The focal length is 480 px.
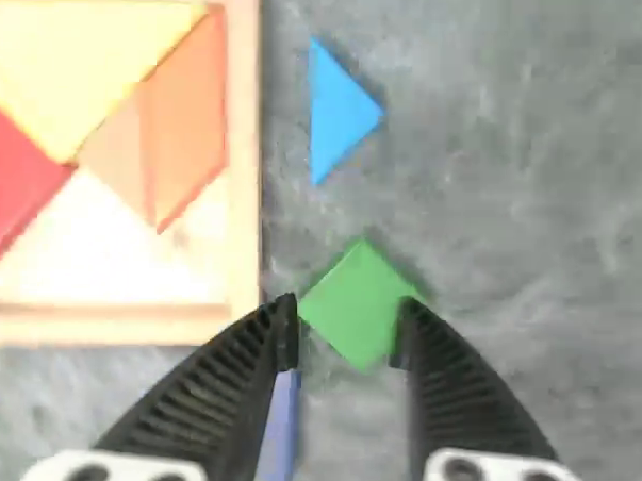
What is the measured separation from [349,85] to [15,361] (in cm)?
16.4

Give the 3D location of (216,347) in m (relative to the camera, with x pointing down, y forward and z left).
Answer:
(0.023, 0.103, 0.022)

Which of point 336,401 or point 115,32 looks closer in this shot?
point 115,32

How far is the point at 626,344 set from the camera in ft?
0.601

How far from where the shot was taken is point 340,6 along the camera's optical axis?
0.535ft

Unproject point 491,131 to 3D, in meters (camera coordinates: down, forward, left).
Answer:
(-0.038, 0.169, -0.060)

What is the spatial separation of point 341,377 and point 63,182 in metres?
0.124

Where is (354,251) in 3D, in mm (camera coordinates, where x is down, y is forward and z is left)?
(4, 171, -12)

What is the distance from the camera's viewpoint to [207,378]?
0.310 ft

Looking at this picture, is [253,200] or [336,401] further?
[336,401]

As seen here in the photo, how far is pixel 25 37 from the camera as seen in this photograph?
156 mm

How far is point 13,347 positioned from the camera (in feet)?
0.617

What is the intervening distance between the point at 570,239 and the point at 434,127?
0.064m

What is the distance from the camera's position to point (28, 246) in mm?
178

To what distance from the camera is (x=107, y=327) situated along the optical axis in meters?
0.175

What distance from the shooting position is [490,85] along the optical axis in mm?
166

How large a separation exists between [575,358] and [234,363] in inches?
5.65

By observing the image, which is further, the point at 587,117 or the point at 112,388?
the point at 112,388

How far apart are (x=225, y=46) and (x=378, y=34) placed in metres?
0.052

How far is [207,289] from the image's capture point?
0.583ft
